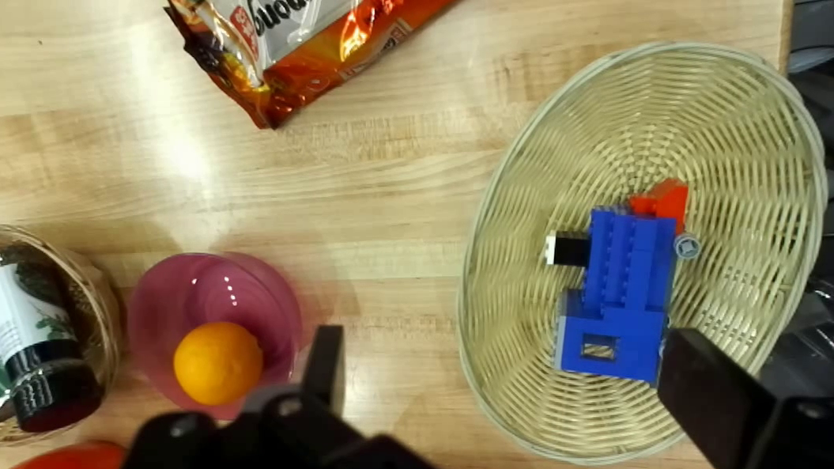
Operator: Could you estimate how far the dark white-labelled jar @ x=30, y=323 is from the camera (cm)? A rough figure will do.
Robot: 38 cm
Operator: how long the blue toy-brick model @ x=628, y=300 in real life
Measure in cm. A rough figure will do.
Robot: 9 cm
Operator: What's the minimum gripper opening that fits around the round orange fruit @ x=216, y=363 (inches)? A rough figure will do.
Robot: 2 in
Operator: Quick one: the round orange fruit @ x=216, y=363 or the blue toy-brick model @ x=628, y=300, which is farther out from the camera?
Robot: The round orange fruit
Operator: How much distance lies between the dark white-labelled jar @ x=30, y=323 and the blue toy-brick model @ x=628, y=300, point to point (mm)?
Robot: 366 mm
